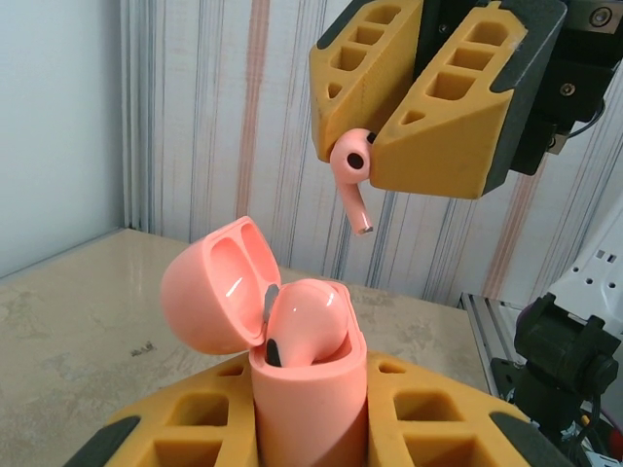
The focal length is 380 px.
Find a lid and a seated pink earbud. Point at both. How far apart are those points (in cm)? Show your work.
Lid: pixel (215, 286), depth ≈ 6.7 cm
Seated pink earbud: pixel (308, 321), depth ≈ 6.5 cm
Gap across the image ≈ 1.7 cm
Depth gap = 6.7 - 6.5 = 0.2 cm
Straight-line distance = sqrt(gap across the image^2 + depth gap^2) = sqrt(1.7^2 + 0.2^2) = 1.7 cm
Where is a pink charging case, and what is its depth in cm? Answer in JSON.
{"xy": [310, 408], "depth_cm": 5.9}
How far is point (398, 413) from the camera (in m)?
0.069
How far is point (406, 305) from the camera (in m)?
0.669
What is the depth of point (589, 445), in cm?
42.8
